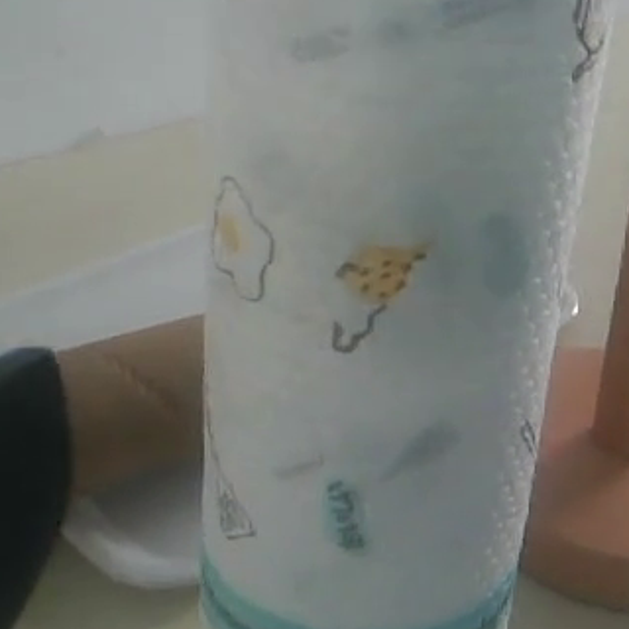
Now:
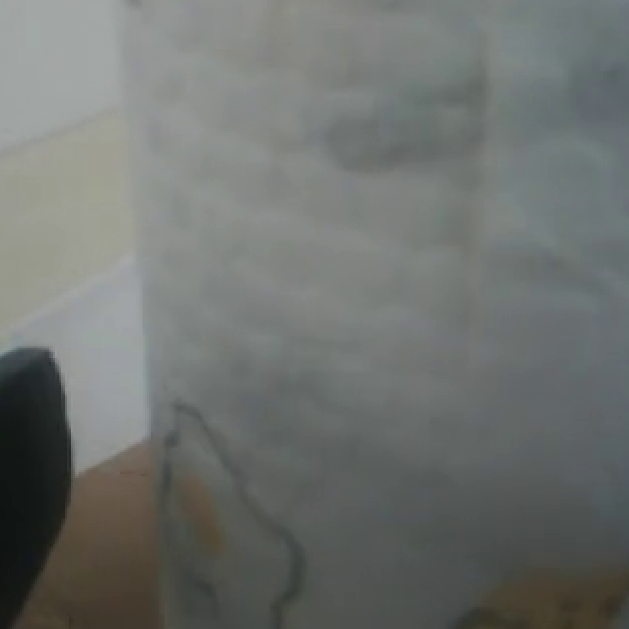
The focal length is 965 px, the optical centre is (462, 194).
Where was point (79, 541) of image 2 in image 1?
[184, 359]
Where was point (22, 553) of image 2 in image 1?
on the gripper
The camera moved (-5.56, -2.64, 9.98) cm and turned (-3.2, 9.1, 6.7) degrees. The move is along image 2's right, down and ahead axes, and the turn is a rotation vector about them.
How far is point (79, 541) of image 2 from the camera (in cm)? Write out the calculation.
Same point in image 1: (184, 359)
Lens distortion: small
With the camera's turn undone = (184, 359) rotated by (3.2, -9.1, -6.7) degrees = (32, 354)
Disparity in y = 354 - 541 = -187 px
Pixels from centre = 354 - 194 = 160 px
Depth = (focal length * move down - pixels from centre * move ahead) / disparity = (965 * (-2.64) - 160 * 9.98) / (-187) = (-2547.6 - 1596.8) / (-187) = -4144.4 / (-187) = 22.2 cm
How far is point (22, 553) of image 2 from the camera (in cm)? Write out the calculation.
Same point in image 1: it moves with the camera, so can't triangulate
Estimated depth ≈ 10.8 cm
